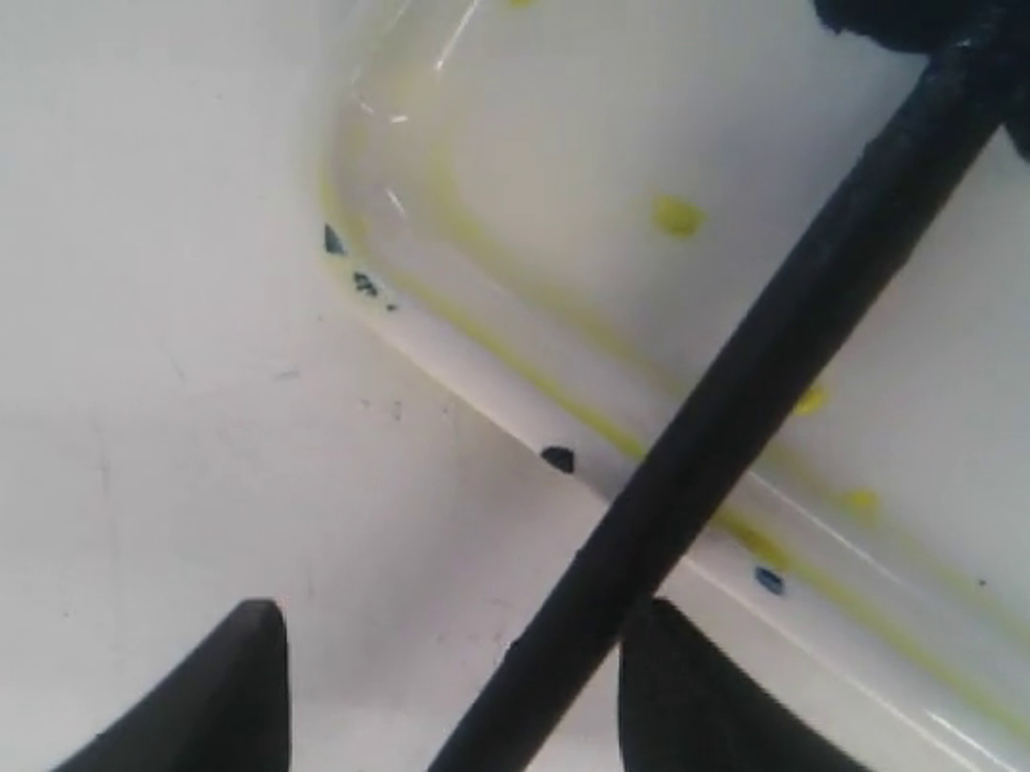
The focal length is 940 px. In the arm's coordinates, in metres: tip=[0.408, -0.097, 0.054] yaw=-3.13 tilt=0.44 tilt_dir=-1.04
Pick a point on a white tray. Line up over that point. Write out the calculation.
White tray: at (522, 151)
Where the gripper would land: (498, 616)
Offset right in the picture: about 0.004 m
Offset up in the picture: about 0.075 m
Picture right, in the arm's axes = (cos(yaw), sin(yaw)) = (cos(-3.13), sin(-3.13)) = (-1.000, -0.012)
Picture up, in the arm's axes = (-sin(yaw), cos(yaw)) = (0.012, -1.000)
Move = offset right * picture right + offset up * picture up = 0.004 * (-1.000, -0.012) + 0.075 * (0.012, -1.000) = (-0.003, -0.075) m
New position = tip + move = (0.408, -0.097) + (-0.003, -0.075) = (0.405, -0.172) m
Distance to move = sqrt((-0.003)^2 + (-0.075)^2) = 0.075 m
Lined up before the move (within 0.02 m)? 0.075 >= 0.02, so no
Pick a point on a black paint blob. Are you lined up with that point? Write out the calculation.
Black paint blob: at (916, 27)
Where the gripper would land: (498, 616)
Offset right in the picture: about 0.063 m
Offset up in the picture: about 0.090 m
Picture right, in the arm's axes = (cos(yaw), sin(yaw)) = (cos(-3.13), sin(-3.13)) = (-1.000, -0.012)
Picture up, in the arm's axes = (-sin(yaw), cos(yaw)) = (0.012, -1.000)
Move = offset right * picture right + offset up * picture up = 0.063 * (-1.000, -0.012) + 0.090 * (0.012, -1.000) = (-0.062, -0.091) m
New position = tip + move = (0.408, -0.097) + (-0.062, -0.091) = (0.346, -0.188) m
Distance to move = sqrt((-0.062)^2 + (-0.091)^2) = 0.110 m
Lined up (within 0.02 m)? 0.110 >= 0.02, so no
